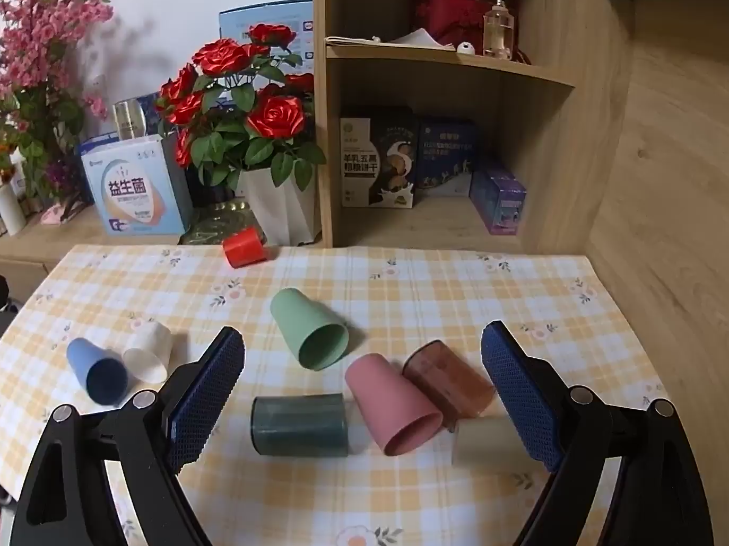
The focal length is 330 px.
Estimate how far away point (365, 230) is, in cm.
69.1
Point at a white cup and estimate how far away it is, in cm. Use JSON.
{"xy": [145, 358], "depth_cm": 32.7}
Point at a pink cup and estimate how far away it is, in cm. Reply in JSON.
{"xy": [401, 417], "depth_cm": 26.5}
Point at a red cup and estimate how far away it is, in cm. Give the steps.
Position in the image: (242, 250)
Edge pixels: (237, 233), (249, 264)
Size in pixels = √((249 - 237)² + (264 - 233)²) = 33 px
True size ≈ 5.6 cm
Depth = focal length × true size / size in pixels = 330 × 5.6 / 33 = 56.0 cm
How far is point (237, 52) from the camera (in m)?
0.359
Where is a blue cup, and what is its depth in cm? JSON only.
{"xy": [104, 377], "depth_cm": 30.3}
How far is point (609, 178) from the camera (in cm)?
48.3
